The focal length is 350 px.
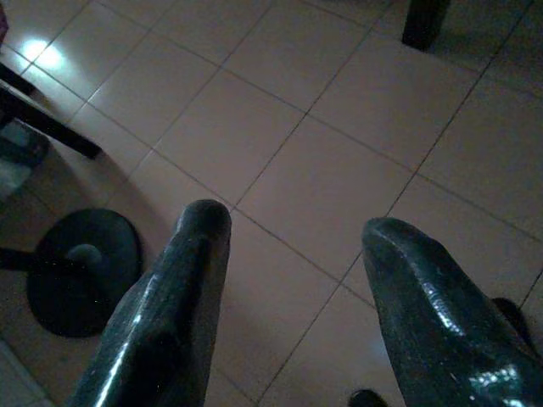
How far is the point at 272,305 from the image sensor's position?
2.371 ft

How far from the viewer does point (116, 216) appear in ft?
2.829

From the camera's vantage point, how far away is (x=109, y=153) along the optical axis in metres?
0.919

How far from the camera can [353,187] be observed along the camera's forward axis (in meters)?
0.751

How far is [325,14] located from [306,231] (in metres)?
0.570

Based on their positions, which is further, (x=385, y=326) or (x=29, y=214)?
(x=29, y=214)

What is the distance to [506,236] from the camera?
0.649 m

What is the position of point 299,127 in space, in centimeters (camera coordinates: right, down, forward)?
(6.1, -18.1, 81.7)

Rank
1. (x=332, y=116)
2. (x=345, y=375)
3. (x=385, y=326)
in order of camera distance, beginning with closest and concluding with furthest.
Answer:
(x=385, y=326) < (x=345, y=375) < (x=332, y=116)

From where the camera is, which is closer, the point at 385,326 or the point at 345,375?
the point at 385,326

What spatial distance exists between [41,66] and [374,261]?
1277mm

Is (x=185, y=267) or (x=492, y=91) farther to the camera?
(x=492, y=91)

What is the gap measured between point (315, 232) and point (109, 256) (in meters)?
0.506

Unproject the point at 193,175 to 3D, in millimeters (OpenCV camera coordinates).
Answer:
(-203, -71, 856)

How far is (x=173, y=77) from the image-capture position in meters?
0.926

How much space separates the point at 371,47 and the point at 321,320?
25.43 inches

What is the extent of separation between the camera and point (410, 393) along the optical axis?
70 millimetres

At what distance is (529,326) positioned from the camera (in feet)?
1.986

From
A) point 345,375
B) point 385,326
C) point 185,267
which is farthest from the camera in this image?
point 345,375

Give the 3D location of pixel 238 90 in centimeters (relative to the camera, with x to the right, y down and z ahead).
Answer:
(-9.1, -29.1, 87.8)

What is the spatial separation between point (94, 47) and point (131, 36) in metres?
0.125

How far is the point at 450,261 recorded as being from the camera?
0.226 feet

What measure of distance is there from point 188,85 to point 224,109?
132mm
